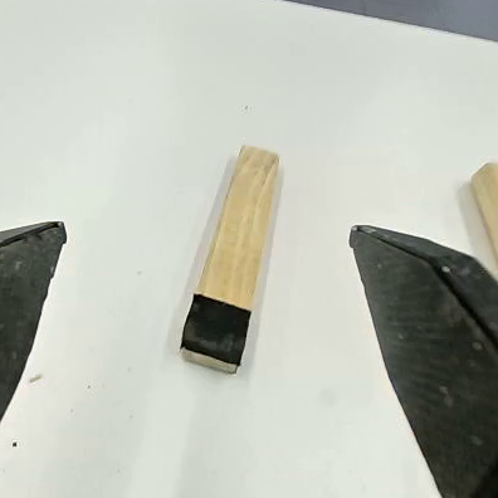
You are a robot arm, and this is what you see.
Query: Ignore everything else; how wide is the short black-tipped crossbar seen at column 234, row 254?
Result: about 0.025m
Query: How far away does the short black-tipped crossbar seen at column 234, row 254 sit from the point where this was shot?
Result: about 0.170m
